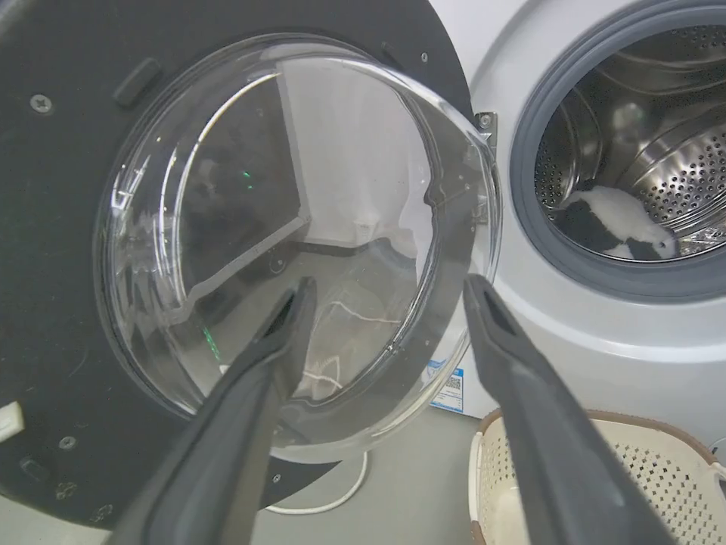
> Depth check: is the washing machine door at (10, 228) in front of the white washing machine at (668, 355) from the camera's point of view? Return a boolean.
true
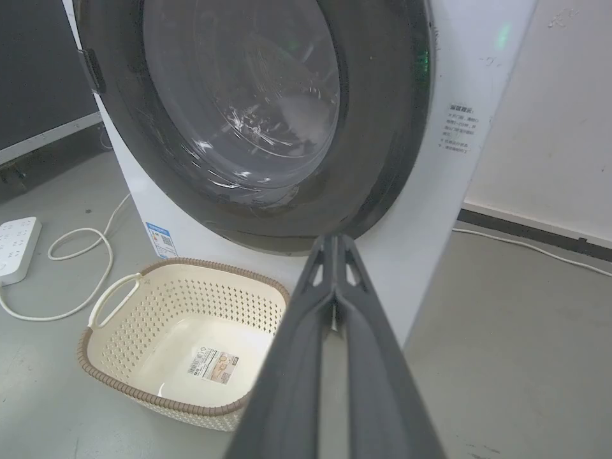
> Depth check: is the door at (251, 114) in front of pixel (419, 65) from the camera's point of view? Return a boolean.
false
